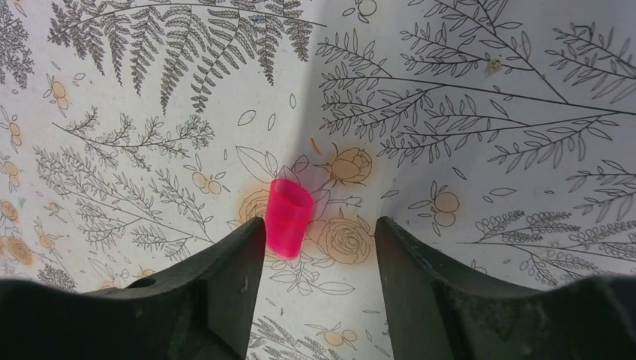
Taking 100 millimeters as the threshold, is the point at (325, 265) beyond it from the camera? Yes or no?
Yes

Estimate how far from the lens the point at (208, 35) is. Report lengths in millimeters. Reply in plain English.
The point at (208, 35) has a depth from the camera of 149 millimeters.

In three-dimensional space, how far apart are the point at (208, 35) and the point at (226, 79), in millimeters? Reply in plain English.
As the crow flies, the point at (208, 35) to the point at (226, 79) is 21 millimeters.

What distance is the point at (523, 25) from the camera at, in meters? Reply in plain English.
The range from the camera to the point at (523, 25) is 0.110 meters.

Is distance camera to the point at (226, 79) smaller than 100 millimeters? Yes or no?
No

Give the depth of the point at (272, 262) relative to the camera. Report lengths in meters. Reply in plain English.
From the viewpoint of this photo, the point at (272, 262) is 0.184 meters away.

